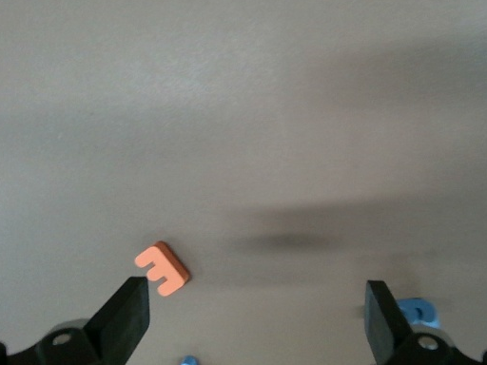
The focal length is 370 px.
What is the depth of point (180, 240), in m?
0.231
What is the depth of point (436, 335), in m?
0.114
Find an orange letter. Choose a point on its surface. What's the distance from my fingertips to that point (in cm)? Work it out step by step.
Where the fingertips would meet: pixel (257, 297), depth ≈ 16.4 cm
Orange letter: pixel (162, 268), depth ≈ 22.9 cm
Forward = object depth − fingertip depth = 22.9 − 16.4 = 6.5 cm
Right of the fingertips ≈ -6.4 cm
Down from the fingertips ≈ 0.7 cm
Distance = √(forward² + right² + down²) = √(6.5² + (-6.4)² + 0.7²) = 9.1 cm
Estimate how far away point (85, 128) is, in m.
0.225
